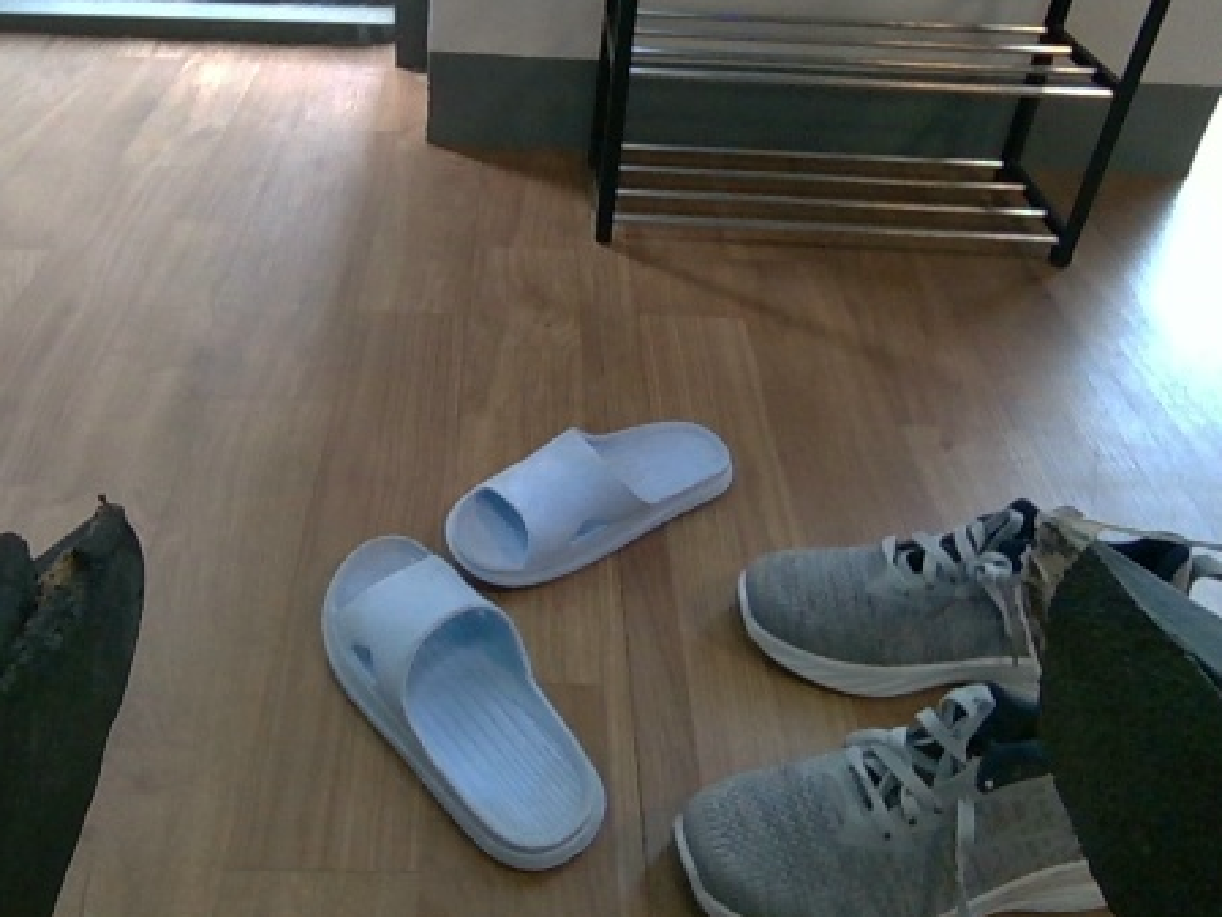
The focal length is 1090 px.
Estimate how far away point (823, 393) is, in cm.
94.7
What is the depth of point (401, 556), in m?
0.74
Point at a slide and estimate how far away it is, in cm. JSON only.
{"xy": [464, 695], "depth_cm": 64.6}
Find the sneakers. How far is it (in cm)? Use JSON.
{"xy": [885, 602], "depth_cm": 68.1}
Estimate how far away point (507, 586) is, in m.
0.75
